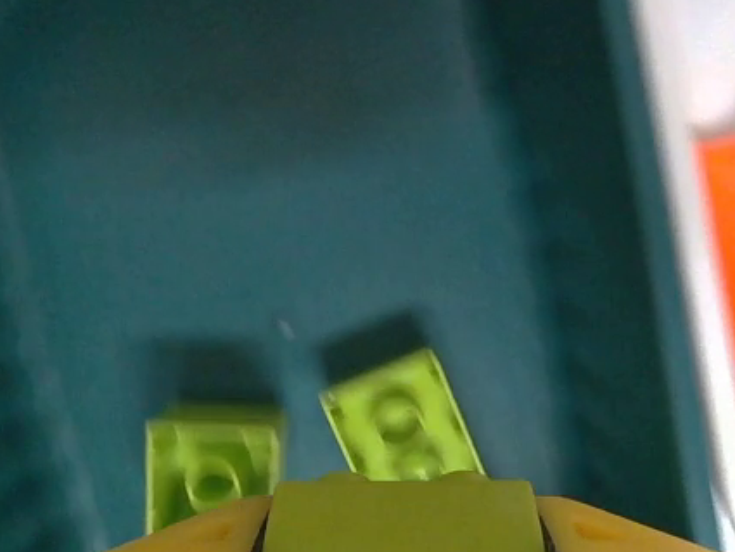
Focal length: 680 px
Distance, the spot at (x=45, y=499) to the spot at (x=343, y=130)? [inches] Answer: around 5 in
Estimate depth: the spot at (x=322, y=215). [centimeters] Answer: around 18 cm
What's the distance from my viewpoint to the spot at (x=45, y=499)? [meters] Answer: around 0.18 m
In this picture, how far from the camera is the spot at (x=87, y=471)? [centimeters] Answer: around 19 cm
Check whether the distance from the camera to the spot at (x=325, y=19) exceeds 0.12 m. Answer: yes
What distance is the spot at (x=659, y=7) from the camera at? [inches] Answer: around 7 in
